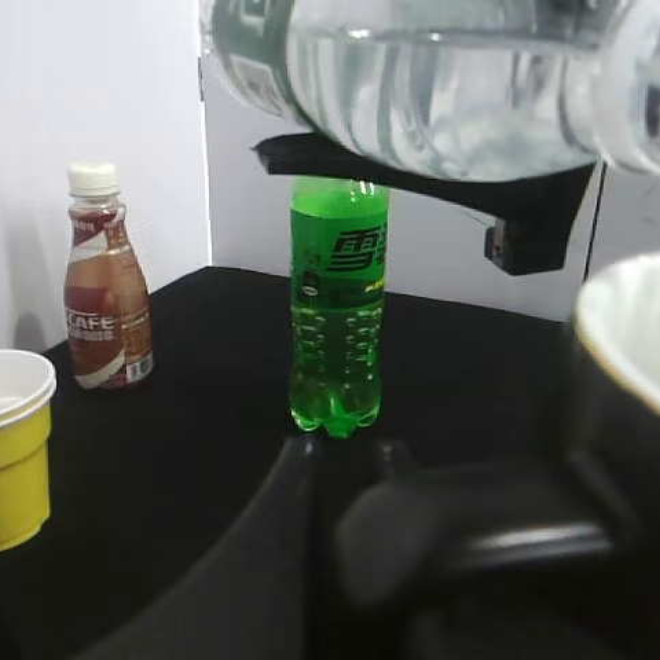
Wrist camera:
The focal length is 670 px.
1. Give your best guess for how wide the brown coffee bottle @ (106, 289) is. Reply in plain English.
The brown coffee bottle @ (106, 289) has a width of 0.053 m.
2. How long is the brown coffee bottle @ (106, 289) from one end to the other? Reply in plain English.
The longest visible dimension of the brown coffee bottle @ (106, 289) is 0.160 m.
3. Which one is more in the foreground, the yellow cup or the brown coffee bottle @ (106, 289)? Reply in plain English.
In the depth comparison of the yellow cup and the brown coffee bottle @ (106, 289), the closer one is the yellow cup.
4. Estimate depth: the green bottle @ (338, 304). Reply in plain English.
The distance between the camera and the green bottle @ (338, 304) comes out to 0.419 m.
